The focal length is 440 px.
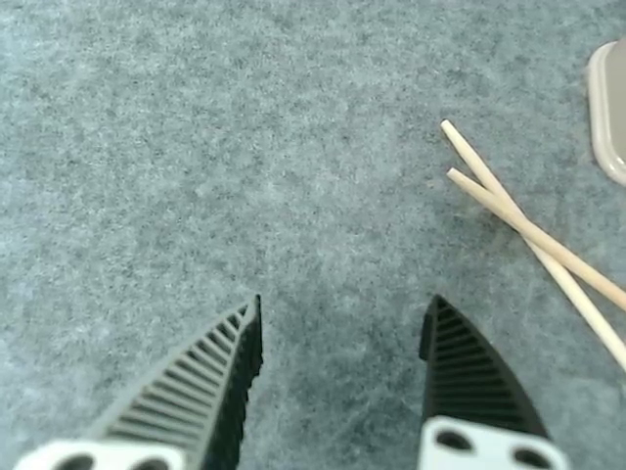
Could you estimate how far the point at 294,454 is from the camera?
0.144 metres

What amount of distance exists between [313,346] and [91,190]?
0.318 feet

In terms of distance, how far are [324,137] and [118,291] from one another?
9.1 cm

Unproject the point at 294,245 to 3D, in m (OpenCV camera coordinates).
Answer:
(-0.006, 0.003, 0.156)

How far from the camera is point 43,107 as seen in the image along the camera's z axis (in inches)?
6.52

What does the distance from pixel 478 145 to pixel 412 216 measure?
0.038m

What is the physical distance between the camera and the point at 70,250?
0.155 metres

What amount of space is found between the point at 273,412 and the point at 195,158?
0.306 feet

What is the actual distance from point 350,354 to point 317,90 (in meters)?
0.098

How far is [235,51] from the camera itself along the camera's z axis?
0.171 metres

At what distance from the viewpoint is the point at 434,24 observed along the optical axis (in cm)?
17.4

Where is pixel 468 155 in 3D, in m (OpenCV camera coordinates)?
(0.056, -0.030, 0.160)

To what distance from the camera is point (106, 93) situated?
0.167 metres

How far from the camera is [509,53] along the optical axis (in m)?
0.172

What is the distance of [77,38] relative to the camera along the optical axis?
17.1 centimetres

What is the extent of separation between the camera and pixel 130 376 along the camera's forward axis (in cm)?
14.7

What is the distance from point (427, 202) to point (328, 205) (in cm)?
3.6

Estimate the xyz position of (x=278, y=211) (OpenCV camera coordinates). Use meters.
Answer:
(-0.012, -0.009, 0.159)
